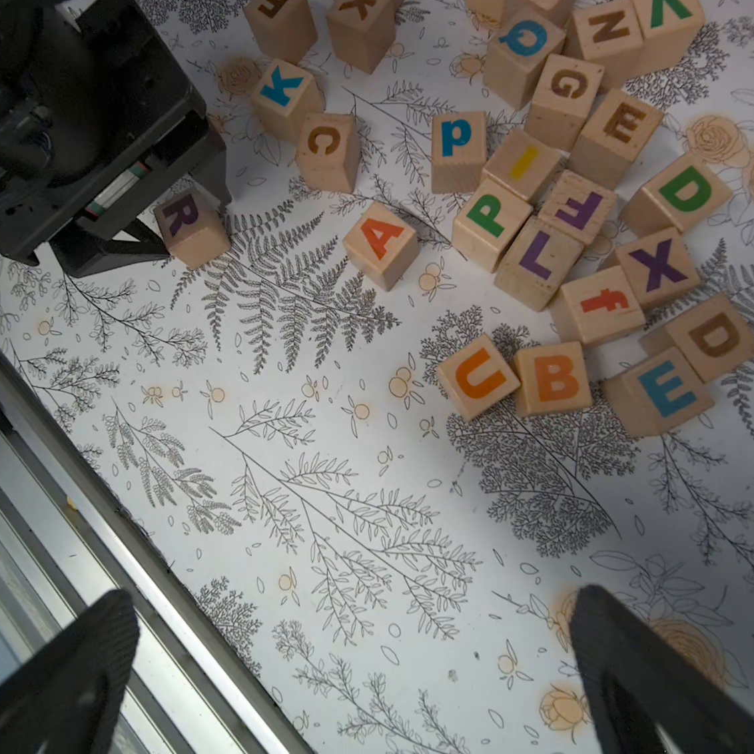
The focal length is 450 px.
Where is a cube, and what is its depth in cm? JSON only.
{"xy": [597, 314], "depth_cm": 21.3}
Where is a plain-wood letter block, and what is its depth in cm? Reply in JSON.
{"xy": [477, 377], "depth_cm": 21.8}
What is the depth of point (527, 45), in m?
0.24
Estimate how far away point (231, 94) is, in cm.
31.0
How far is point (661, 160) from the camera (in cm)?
25.0
